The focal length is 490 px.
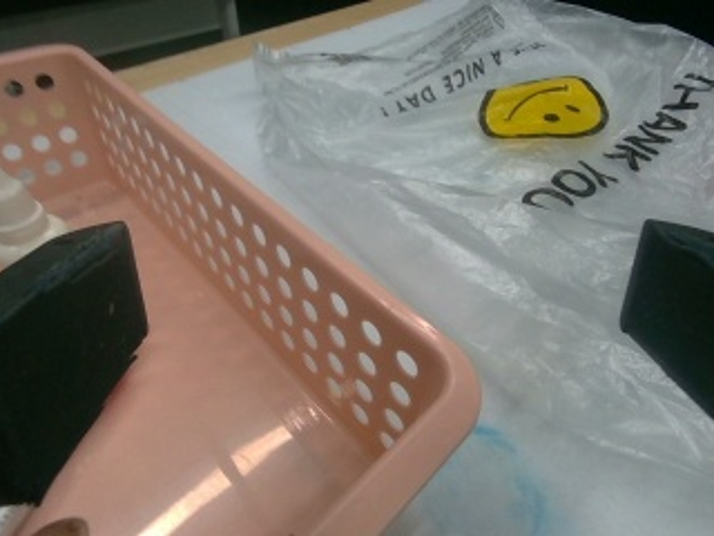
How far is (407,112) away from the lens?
1.269 ft

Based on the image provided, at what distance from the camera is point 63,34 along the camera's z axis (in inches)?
56.21

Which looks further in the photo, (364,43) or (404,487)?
(364,43)

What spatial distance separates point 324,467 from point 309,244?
0.090m

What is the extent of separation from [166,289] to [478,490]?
0.175 meters

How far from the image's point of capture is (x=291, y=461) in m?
0.188

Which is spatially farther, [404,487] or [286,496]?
[286,496]

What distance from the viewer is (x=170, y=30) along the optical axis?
163.1cm

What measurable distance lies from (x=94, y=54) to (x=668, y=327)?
181.5cm

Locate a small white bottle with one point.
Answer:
(7,211)

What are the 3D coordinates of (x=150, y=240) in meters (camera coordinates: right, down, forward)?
(-0.117, -0.016, 0.274)

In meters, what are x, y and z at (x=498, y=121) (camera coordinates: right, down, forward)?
(0.111, -0.115, 0.378)

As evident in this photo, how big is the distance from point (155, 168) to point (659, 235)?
22.4 cm

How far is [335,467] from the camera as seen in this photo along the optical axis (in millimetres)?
187

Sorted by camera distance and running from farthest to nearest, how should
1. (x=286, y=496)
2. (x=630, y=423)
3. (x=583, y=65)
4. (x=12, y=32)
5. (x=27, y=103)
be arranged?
(x=12, y=32), (x=583, y=65), (x=27, y=103), (x=630, y=423), (x=286, y=496)

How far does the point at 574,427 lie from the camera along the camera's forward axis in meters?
0.202

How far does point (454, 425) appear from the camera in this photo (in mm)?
113

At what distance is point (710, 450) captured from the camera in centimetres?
19.7
